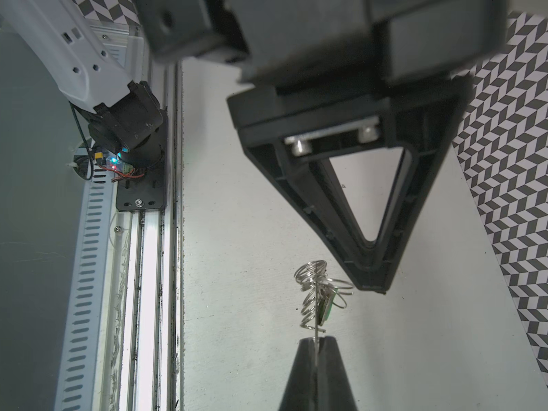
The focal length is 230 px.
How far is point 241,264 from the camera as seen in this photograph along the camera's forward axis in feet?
1.358

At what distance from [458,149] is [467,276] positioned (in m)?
0.325

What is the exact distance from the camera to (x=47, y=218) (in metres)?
0.407

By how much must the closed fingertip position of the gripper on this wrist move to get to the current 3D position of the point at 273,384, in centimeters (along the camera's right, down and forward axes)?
(-1.3, 20.7, 25.9)

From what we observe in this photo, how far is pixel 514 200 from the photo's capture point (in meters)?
0.438

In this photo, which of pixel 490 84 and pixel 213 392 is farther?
pixel 490 84

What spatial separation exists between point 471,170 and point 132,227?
0.767 metres

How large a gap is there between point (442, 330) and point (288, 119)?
540 mm

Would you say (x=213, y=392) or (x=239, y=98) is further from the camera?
(x=213, y=392)

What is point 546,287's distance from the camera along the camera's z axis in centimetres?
37.7

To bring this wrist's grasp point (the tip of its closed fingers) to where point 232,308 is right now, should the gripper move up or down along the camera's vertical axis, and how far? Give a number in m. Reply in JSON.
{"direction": "down", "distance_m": 0.106}

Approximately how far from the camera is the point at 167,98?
51.8cm

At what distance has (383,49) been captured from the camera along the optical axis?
47mm

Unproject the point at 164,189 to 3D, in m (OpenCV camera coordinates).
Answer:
(-0.188, -0.025, 0.437)

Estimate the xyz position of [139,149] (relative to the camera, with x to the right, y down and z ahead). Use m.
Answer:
(-0.208, -0.081, 0.398)

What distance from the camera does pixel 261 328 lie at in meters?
0.379

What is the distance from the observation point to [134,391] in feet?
1.110

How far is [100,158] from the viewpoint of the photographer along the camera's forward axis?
0.416 meters

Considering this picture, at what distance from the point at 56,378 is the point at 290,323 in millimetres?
319

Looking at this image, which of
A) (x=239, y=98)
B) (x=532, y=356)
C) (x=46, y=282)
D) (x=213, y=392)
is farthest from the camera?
(x=532, y=356)

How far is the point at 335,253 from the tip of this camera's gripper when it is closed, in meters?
0.038

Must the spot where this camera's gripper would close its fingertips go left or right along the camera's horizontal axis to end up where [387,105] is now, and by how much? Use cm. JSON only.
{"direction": "right", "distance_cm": 1.7}

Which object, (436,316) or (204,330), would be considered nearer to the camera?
(204,330)

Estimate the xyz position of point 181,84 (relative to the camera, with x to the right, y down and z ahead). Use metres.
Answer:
(-0.194, -0.242, 0.538)

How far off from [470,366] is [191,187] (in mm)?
630

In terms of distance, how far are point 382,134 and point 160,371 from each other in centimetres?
42.1

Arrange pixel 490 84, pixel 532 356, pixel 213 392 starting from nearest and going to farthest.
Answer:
pixel 213 392
pixel 532 356
pixel 490 84
